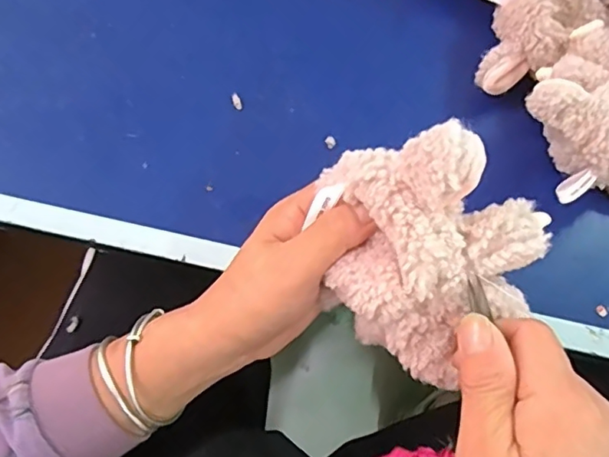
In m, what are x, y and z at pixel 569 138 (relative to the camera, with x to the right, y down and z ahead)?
(0.175, -0.059, 0.362)

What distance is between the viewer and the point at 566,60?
38.6cm

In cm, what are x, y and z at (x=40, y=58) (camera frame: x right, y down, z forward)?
(-21.1, -13.6, 43.9)

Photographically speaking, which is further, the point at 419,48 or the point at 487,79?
the point at 419,48

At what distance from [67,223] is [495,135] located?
331 mm

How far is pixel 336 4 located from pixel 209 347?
0.33 m

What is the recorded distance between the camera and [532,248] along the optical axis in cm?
25.8

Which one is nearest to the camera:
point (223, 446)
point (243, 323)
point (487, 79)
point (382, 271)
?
point (382, 271)

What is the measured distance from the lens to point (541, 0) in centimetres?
40.0

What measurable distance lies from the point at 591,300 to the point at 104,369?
32.5cm

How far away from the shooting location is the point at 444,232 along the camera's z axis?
0.26 m

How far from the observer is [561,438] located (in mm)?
212

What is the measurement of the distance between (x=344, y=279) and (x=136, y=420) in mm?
157

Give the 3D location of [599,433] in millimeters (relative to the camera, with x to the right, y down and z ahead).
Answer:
(114, 79, 211)

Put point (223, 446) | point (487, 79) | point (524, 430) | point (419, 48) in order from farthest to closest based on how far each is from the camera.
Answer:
1. point (419, 48)
2. point (487, 79)
3. point (223, 446)
4. point (524, 430)

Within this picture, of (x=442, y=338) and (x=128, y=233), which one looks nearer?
(x=442, y=338)

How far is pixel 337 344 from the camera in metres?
0.90

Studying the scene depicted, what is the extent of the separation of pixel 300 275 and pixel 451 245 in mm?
75

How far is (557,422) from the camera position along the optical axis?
21.5cm

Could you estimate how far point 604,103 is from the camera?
35.5 cm

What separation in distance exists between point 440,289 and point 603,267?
0.671 feet

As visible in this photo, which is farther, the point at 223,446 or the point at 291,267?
the point at 223,446

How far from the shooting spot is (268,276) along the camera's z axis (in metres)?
0.28
